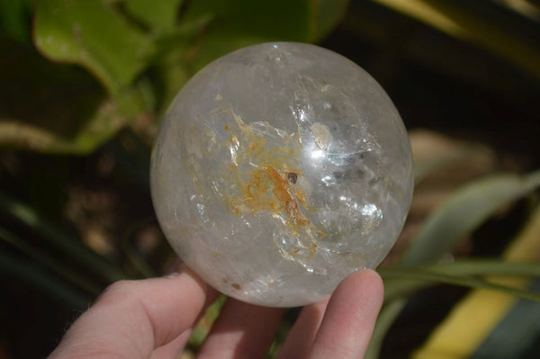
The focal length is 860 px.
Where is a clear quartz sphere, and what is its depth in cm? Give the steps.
Position in the image: (282, 174)
Edge pixels: (201, 276), (363, 69)
Size in the image = sqrt((363 - 201)**2 + (276 - 69)**2) = 263 px
Physical size ~ 7.6 cm
Distance = focal length * physical size / size in the image = 860 * 7.6 / 263 = 24.9 cm
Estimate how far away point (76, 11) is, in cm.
31.1
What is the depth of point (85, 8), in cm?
31.2
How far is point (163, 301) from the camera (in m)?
0.27
